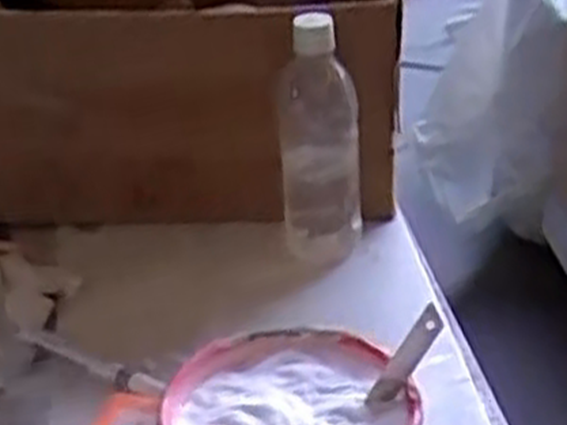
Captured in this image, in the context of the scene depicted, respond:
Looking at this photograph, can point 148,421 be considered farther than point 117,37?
No

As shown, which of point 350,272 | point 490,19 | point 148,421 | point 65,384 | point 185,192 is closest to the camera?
point 148,421

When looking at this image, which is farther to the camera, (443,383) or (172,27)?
(172,27)

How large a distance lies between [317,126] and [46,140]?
244 millimetres

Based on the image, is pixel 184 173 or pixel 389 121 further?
pixel 184 173

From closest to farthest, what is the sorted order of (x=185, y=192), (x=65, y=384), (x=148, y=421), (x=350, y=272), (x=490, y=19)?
(x=148, y=421) < (x=65, y=384) < (x=350, y=272) < (x=185, y=192) < (x=490, y=19)

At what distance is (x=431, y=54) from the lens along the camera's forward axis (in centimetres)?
238.5

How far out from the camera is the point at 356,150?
2.845 feet

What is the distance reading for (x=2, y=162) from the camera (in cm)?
96.9

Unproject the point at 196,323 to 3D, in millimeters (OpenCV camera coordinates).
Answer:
(-76, 98, 941)

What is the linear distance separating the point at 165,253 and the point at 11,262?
13.1 cm

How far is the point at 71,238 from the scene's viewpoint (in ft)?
3.15

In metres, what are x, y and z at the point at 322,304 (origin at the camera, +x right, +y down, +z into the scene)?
(0.033, 0.076, 0.886)

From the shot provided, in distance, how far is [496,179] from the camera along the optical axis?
210.8cm

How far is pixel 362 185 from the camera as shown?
0.89 metres

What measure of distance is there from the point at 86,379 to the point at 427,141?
1.32 meters

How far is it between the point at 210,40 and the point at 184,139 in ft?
0.30

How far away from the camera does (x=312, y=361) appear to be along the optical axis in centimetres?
74.5

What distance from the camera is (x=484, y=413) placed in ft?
2.48

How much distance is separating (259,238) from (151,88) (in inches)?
6.22

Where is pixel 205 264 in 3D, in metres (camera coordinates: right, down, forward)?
(-0.067, 0.045, 0.929)

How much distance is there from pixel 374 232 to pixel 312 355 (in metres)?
0.21

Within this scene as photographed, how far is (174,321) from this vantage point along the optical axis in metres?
0.93
